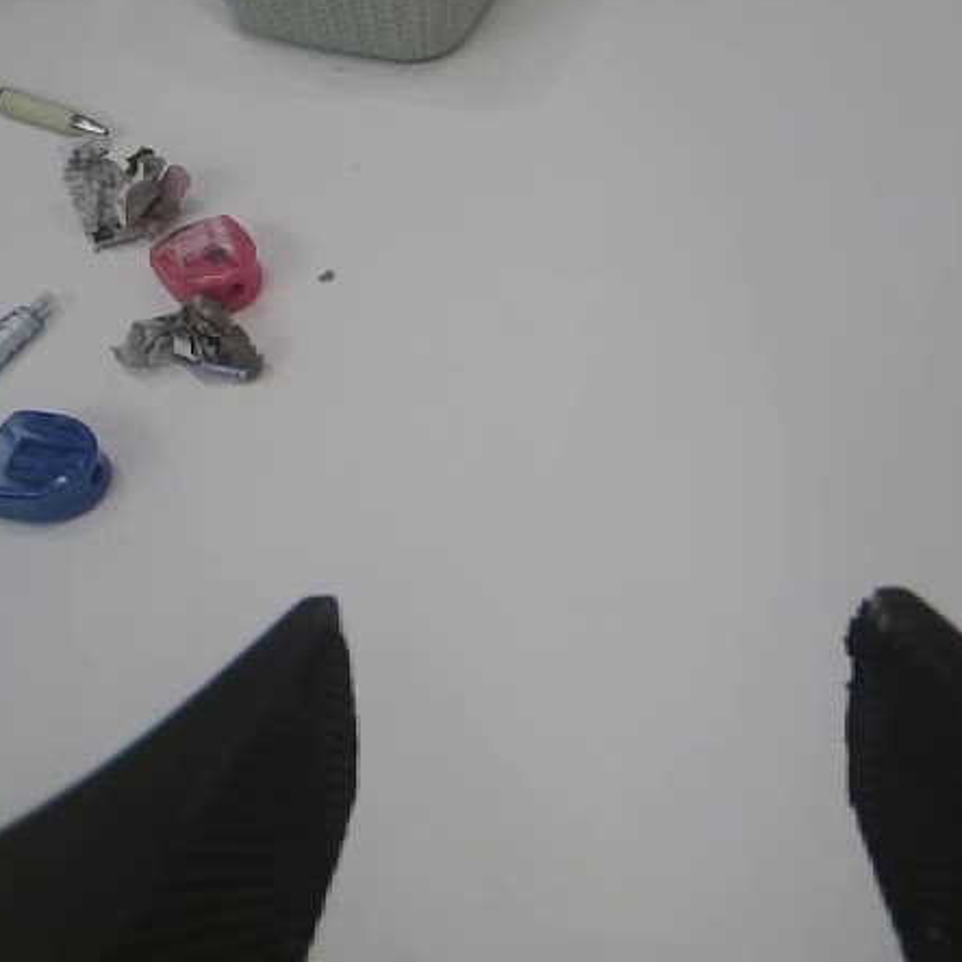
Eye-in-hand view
### State whether the pink sharpener seen at (205, 257) appears to the left or right of the gripper in the photo.
Left

### Going by the image alone, is the blue sharpener seen at (42, 472) on the right or the left of the pink sharpener seen at (205, 257)?
Left

